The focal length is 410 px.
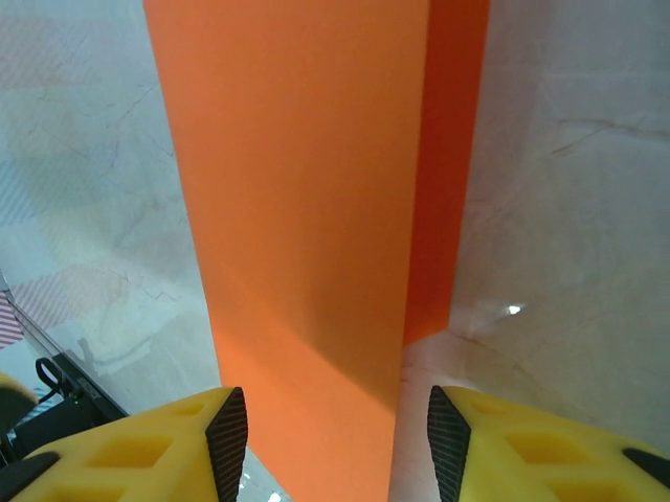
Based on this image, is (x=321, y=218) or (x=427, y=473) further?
(x=427, y=473)

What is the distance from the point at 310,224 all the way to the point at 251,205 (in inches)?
0.89

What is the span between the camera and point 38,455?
6.2 centimetres

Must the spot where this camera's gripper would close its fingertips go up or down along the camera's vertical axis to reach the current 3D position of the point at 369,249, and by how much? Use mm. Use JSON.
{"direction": "up", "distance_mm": 36}

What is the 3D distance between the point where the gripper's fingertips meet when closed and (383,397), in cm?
1.1

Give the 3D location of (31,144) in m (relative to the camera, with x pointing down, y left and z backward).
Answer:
(-0.067, 0.186, -0.254)

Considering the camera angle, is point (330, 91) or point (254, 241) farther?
point (254, 241)

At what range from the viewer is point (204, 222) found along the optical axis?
0.428 ft

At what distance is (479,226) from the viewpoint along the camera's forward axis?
3.24 inches

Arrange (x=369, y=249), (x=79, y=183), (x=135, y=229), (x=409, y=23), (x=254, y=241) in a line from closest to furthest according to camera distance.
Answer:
(x=409, y=23)
(x=369, y=249)
(x=254, y=241)
(x=135, y=229)
(x=79, y=183)

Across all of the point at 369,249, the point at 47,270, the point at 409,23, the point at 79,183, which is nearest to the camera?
the point at 409,23

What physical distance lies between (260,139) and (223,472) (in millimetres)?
69

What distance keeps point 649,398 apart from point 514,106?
5.8 centimetres

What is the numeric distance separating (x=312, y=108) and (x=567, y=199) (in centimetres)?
4.8

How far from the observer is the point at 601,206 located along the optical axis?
67mm

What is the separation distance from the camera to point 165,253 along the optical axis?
0.601 ft

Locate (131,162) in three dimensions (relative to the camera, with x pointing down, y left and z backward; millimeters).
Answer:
(-38, 84, -174)

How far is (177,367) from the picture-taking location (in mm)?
228

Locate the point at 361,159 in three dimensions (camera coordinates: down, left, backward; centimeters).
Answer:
(-1.6, -0.6, -7.3)

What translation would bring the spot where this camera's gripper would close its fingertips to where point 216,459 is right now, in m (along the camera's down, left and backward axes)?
(0.002, 0.022, 0.020)

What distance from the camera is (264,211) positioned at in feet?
0.334

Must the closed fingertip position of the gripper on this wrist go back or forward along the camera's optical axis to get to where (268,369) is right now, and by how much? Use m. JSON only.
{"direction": "forward", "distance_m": 0.041}

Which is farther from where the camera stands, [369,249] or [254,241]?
[254,241]

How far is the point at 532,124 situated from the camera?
7.0 centimetres

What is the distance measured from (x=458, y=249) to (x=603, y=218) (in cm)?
2.7

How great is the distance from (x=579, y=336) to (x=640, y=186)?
30 mm

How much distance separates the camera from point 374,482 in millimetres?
110
